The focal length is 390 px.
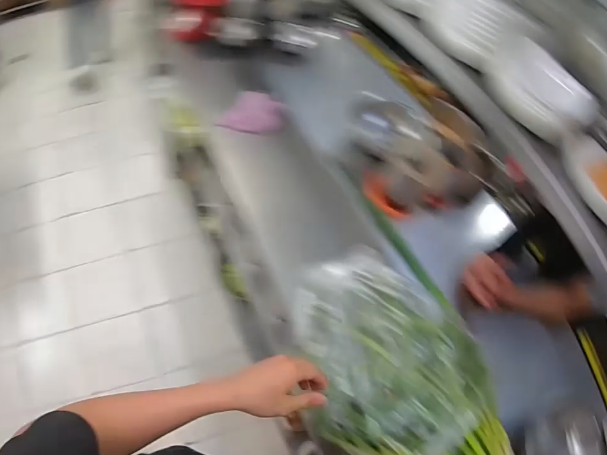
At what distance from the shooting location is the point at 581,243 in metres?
0.438

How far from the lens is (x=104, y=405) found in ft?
1.209

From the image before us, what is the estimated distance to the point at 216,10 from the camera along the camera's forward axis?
1.297 m

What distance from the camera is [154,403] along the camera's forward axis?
1.316 ft

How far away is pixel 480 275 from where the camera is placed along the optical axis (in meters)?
0.867

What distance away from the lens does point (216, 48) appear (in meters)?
1.278

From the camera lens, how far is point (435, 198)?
1.017m

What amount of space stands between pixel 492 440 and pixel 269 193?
740 mm

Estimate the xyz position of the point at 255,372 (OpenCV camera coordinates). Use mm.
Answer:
(-58, 183, 467)

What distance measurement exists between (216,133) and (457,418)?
94.3cm

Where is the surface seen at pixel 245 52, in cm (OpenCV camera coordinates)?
(-19.1, -64.6, 131.9)

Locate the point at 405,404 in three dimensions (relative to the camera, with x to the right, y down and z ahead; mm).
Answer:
(176, 284, 580)

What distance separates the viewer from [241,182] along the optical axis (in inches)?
38.51

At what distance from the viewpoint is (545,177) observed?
473 mm
